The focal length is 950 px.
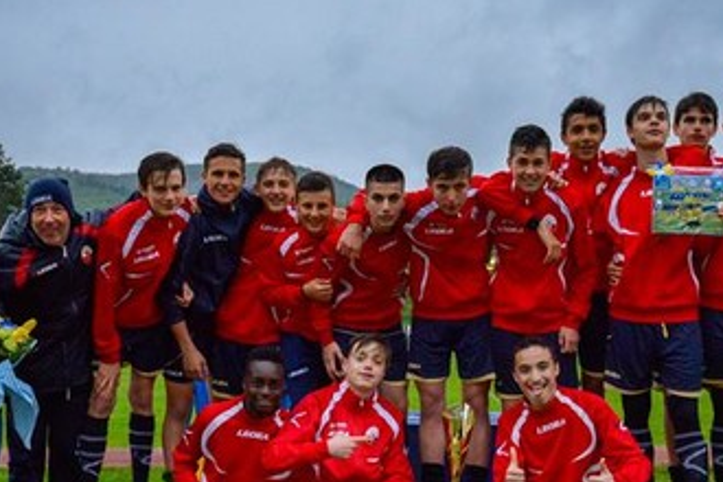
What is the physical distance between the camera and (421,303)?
212 inches

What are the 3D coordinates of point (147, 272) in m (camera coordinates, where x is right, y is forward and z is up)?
(-1.24, 5.50, -0.19)

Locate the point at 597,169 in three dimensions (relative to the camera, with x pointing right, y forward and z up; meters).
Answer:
(1.40, 5.68, 0.41)

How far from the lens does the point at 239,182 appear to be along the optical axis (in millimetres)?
5661

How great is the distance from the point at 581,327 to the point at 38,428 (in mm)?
3238

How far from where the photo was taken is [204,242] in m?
5.62

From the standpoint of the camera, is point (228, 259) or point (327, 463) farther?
point (228, 259)

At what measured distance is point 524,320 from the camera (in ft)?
17.1

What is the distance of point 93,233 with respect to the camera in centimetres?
542

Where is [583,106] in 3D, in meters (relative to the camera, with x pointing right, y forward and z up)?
(1.31, 5.68, 0.79)

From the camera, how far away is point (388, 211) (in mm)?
5193

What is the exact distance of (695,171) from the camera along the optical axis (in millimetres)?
4976

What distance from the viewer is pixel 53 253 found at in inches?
202

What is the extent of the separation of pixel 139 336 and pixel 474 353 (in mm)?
1980

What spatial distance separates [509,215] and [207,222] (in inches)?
70.0

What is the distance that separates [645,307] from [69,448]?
325 cm

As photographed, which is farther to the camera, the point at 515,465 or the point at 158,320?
the point at 158,320

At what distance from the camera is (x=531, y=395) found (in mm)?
4513

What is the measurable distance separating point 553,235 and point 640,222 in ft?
1.60

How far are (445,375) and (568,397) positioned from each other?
0.92 meters
